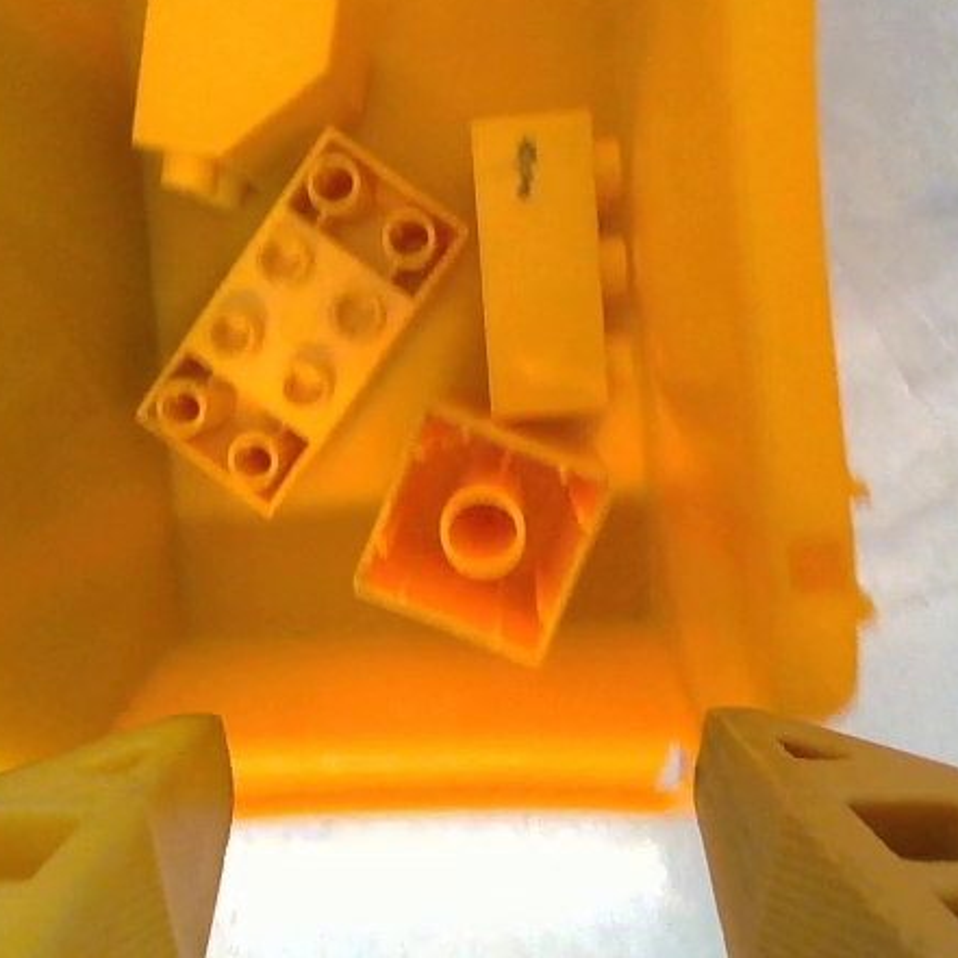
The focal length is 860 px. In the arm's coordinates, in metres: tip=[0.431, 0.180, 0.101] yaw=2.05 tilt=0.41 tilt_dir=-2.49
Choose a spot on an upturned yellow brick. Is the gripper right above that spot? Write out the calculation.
Upturned yellow brick: at (481, 533)
Where the gripper would land: (478, 648)
Error right in the image ≈ 0.000 m
Error up in the image ≈ 0.018 m
Image right, in the arm's axes = (cos(yaw), sin(yaw)) = (cos(2.05), sin(2.05)) = (-0.461, 0.887)
Image up, in the arm's axes = (-sin(yaw), cos(yaw)) = (-0.887, -0.461)
Move = error right × image right + error up × image up = 0.000 × (-0.461, 0.887) + 0.018 × (-0.887, -0.461) = (-0.016, -0.008) m
Target = tip + move = (0.431, 0.180) + (-0.016, -0.008) = (0.415, 0.172) m
Length of the move = √((-0.016)² + (-0.008)²) = 0.018 m
Lined up (within 0.02 m)? 0.018 < 0.02, so yes
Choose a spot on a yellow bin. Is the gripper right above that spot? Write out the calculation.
Yellow bin: at (730, 242)
Where the gripper would land: (478, 648)
Error right in the image ≈ 0.031 m
Error up in the image ≈ 0.057 m
Image right, in the arm's axes = (cos(yaw), sin(yaw)) = (cos(2.05), sin(2.05)) = (-0.461, 0.887)
Image up, in the arm's axes = (-sin(yaw), cos(yaw)) = (-0.887, -0.461)
Move = error right × image right + error up × image up = 0.031 × (-0.461, 0.887) + 0.057 × (-0.887, -0.461) = (-0.065, 0.001) m
Target = tip + move = (0.431, 0.180) + (-0.065, 0.001) = (0.366, 0.181) m
Length of the move = √((-0.065)² + 0.001²) = 0.065 m
Lined up (within 0.02 m)? 0.065 ≥ 0.02, so no
